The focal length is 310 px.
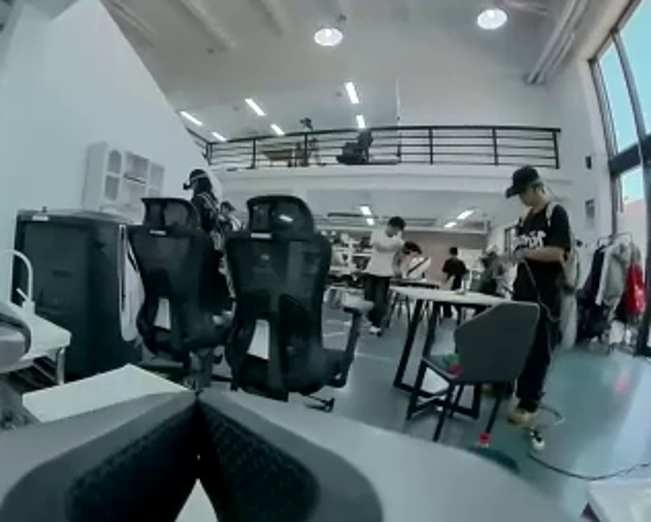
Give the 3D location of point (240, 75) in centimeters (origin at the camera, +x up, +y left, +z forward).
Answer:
(385.7, 152.3, 567.8)

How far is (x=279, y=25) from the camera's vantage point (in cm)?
515.1

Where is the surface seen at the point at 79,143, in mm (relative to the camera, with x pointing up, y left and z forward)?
(1105, 2168, 2099)

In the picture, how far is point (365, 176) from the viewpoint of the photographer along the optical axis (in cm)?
603.3

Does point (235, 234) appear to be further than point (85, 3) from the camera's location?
No

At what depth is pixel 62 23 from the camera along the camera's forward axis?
64.16 inches

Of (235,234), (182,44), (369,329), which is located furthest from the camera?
(182,44)

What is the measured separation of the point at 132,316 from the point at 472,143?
6.163 metres

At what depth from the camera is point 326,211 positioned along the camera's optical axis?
21.830 feet

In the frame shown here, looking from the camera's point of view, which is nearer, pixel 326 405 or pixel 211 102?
pixel 326 405

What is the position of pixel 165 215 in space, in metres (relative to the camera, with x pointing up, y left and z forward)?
(0.203, 0.698, 1.249)

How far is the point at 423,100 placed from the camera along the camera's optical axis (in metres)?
5.885

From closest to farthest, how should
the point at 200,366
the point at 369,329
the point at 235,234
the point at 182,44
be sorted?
the point at 235,234 < the point at 200,366 < the point at 369,329 < the point at 182,44

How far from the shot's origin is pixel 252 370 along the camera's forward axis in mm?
1243

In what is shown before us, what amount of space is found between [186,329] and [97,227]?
27.87 inches

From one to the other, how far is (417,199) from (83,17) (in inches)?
239.00

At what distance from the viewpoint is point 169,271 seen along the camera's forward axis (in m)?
1.364

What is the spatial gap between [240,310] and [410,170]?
5.346 metres

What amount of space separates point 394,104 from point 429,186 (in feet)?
5.798

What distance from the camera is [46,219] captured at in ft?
3.703

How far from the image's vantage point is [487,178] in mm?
5715

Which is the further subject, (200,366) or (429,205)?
(429,205)

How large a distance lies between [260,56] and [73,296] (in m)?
6.227
